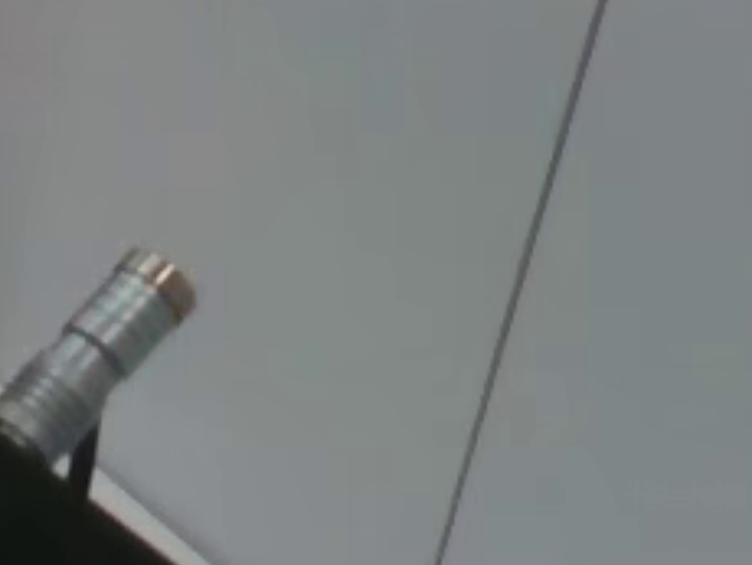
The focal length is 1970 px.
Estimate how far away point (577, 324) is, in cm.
56.2
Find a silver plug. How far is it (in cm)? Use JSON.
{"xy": [102, 341], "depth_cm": 18.0}
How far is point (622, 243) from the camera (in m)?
0.55
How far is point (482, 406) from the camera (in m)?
0.59
